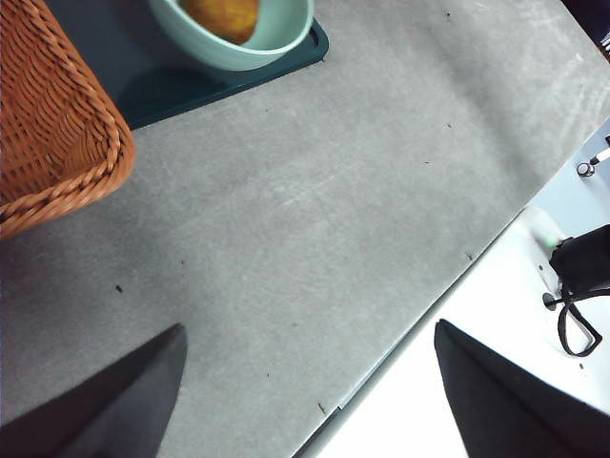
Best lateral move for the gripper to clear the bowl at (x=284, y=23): right.
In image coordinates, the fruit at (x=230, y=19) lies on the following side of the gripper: left.
